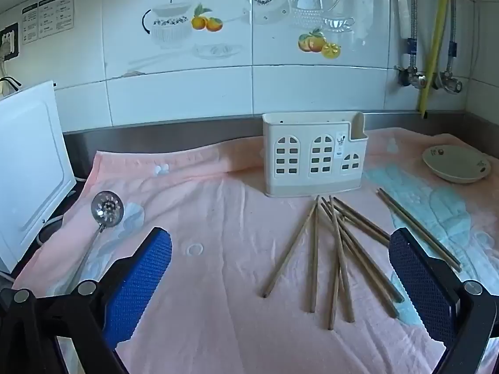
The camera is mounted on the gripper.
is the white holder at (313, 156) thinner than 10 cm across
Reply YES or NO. NO
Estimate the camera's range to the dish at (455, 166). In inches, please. 22.7 in
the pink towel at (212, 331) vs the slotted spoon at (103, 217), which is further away the slotted spoon
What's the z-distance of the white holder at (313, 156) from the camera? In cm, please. 47.1 cm
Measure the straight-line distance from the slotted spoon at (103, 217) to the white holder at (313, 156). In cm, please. 38.5 cm
